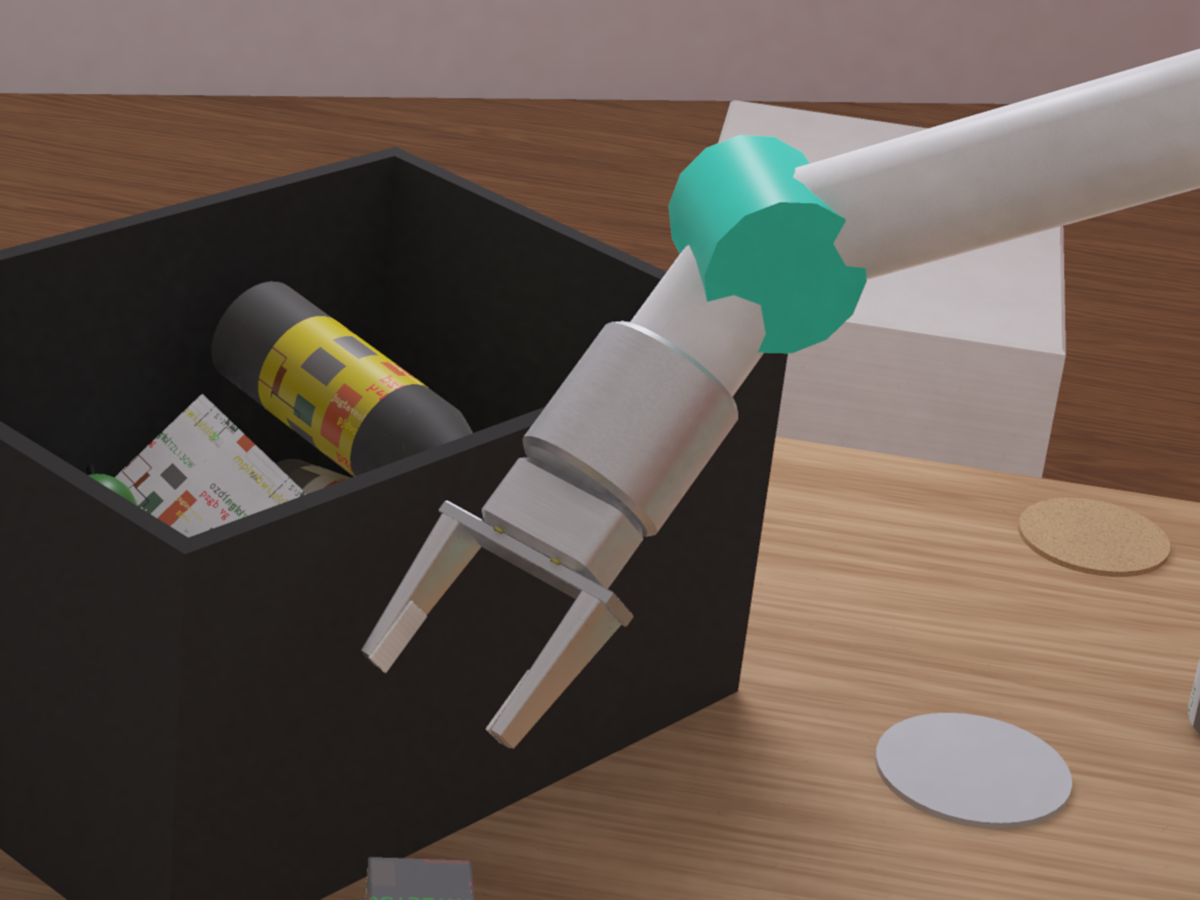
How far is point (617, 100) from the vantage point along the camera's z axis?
4.616 m

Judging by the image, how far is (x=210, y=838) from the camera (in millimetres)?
1262

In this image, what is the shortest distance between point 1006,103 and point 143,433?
3440 millimetres

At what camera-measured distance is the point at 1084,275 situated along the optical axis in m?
4.148

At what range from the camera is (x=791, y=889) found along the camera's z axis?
1.388 meters

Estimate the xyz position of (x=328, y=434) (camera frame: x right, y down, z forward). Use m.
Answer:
(-0.141, -0.008, 1.458)

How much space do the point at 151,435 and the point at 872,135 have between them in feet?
4.897

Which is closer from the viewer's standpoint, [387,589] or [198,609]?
[198,609]

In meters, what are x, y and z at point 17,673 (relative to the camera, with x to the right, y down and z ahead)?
(-0.268, 0.103, 1.296)

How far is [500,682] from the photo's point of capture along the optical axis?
54.36 inches

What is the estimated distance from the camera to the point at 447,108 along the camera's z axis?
4499 millimetres

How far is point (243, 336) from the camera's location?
1493 millimetres

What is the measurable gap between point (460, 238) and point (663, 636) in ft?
0.892

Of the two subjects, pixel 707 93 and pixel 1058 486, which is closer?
pixel 1058 486

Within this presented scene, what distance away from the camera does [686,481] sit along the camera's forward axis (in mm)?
1199

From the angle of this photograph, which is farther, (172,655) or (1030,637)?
(1030,637)

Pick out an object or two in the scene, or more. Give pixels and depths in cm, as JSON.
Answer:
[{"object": "coaster", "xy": [1094, 537], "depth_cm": 175.0}]

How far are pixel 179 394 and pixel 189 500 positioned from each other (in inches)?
4.80
